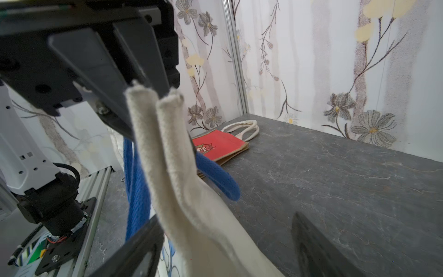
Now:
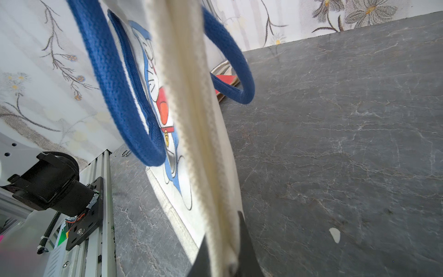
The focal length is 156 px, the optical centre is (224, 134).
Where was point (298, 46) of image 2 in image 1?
[306, 135]
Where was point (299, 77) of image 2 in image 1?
[298, 172]
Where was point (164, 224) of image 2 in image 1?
out of view
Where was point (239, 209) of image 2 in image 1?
moved
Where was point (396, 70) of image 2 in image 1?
[383, 208]
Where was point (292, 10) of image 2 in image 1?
[307, 102]
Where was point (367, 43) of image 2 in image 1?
[364, 164]
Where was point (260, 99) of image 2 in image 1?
[259, 179]
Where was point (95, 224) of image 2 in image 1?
[72, 255]
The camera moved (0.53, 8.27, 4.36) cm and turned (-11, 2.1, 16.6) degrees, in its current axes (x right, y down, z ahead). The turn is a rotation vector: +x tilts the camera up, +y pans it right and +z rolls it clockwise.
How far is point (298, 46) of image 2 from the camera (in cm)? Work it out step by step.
In image 1: (306, 135)
Lens distortion: small, but non-square pixels can throw off triangulation
Depth ≈ 50.1 cm
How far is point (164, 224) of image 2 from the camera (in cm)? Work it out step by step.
In image 1: out of view, so can't triangulate
Depth ≈ 25.8 cm
